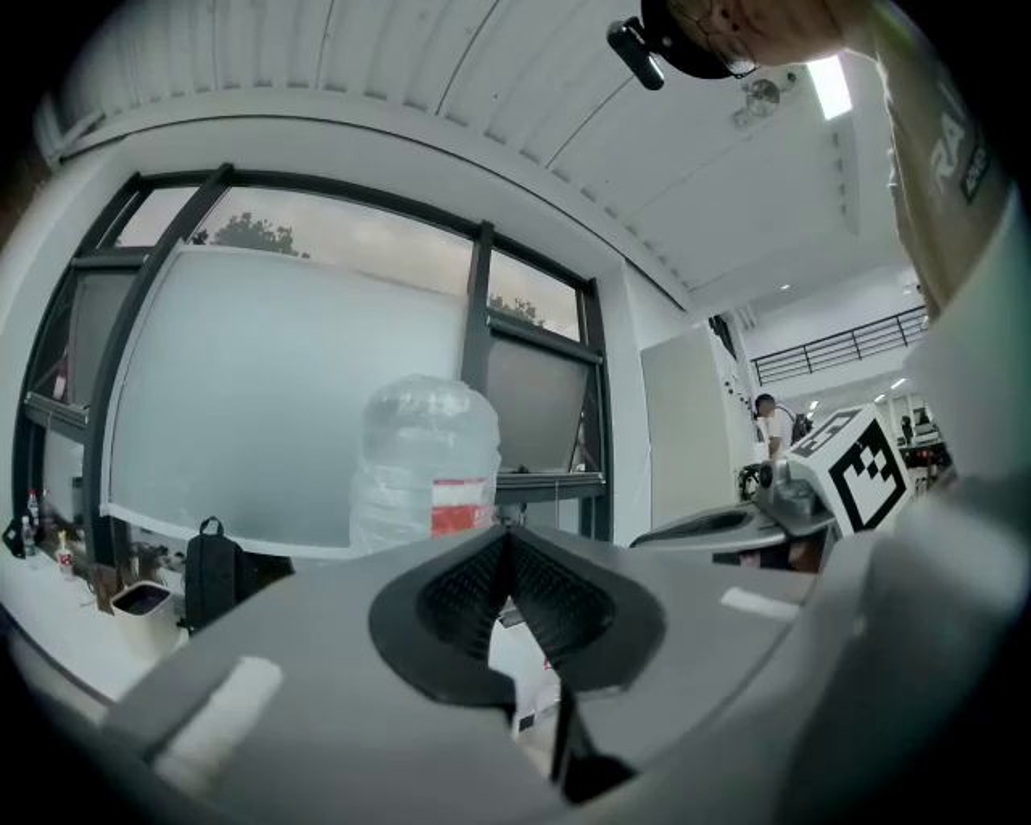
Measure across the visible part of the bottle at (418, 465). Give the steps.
Actual span ≈ 24.2 cm
Endpoints: (358, 462), (498, 471)
Span in pixels = sqrt((498 - 358)^2 + (471 - 462)^2) = 140 px
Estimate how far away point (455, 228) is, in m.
1.243
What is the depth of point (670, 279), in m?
1.889
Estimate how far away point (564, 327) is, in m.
1.616
